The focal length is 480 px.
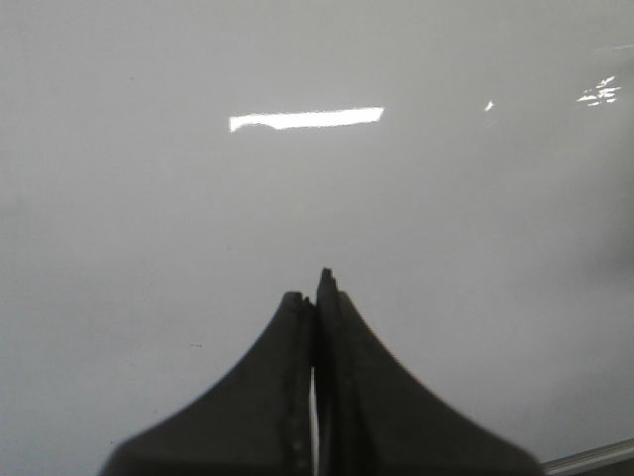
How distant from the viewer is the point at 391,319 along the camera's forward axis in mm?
373

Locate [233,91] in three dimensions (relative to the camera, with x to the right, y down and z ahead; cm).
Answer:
(-5.7, -8.4, 32.8)

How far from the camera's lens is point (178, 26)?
0.32 metres

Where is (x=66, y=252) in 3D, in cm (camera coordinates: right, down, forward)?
(-16.2, 2.3, 31.5)

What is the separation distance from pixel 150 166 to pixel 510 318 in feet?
0.98

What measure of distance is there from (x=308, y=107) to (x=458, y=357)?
0.23 meters

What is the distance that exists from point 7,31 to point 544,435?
501mm

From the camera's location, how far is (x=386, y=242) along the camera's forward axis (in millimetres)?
365

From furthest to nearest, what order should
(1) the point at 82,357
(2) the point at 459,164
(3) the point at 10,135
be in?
(2) the point at 459,164 → (1) the point at 82,357 → (3) the point at 10,135

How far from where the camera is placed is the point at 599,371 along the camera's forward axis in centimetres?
42.3

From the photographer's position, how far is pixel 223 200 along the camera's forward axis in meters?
0.34

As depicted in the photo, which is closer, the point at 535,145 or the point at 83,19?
the point at 83,19

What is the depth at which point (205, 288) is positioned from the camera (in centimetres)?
33.9

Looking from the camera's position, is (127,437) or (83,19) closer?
(83,19)

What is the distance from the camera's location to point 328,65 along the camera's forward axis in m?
0.34

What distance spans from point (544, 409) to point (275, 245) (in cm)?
27.3

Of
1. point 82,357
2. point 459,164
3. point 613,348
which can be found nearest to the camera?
point 82,357

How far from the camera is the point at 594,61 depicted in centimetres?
38.4

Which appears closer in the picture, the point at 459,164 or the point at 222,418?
the point at 222,418

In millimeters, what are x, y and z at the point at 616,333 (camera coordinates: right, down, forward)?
(257, 101, 420)

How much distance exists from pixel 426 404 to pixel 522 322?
0.36m

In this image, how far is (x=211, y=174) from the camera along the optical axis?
1.086 feet

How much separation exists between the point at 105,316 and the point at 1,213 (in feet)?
0.30
